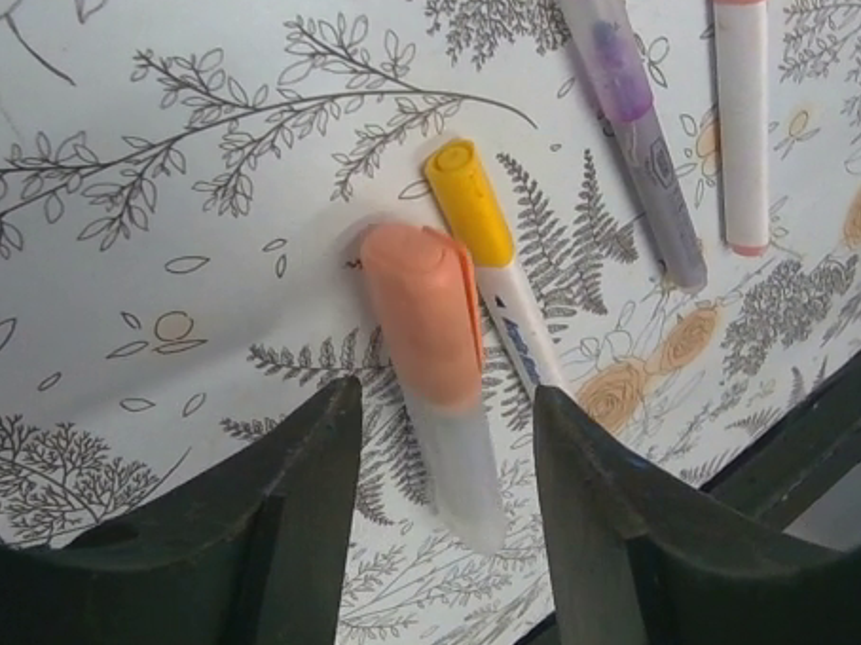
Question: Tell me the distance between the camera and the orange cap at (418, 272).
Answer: 0.153 m

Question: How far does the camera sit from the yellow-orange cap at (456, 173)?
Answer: 0.158 m

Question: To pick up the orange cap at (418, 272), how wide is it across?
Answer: 0.022 m

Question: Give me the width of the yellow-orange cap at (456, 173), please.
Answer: 0.012 m

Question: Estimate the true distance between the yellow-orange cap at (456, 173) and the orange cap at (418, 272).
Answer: 0.023 m

